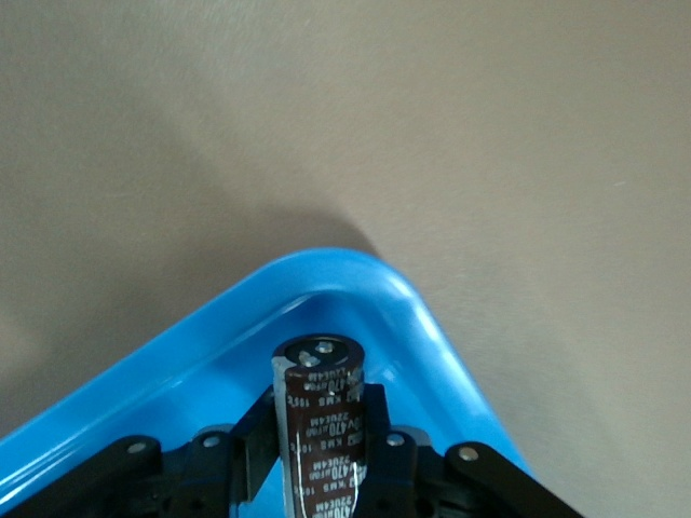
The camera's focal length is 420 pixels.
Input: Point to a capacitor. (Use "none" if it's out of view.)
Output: (321, 423)
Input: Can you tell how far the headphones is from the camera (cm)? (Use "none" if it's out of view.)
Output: none
